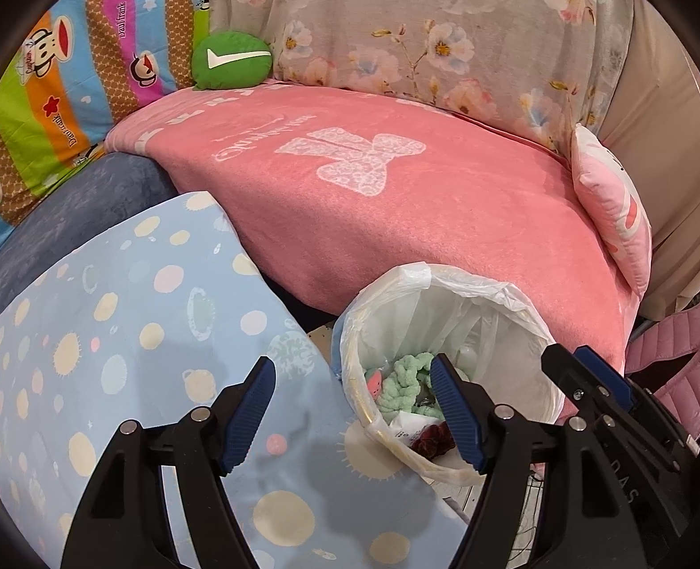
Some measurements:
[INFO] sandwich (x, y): No sandwich in view.
[INFO] the pink blanket located at column 395, row 201 range from camera: 37 cm.
[INFO] point column 419, row 215 z distance from camera: 36 cm.
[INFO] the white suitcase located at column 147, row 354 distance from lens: No white suitcase in view.
[INFO] estimated depth of point column 455, row 388: 9 cm.
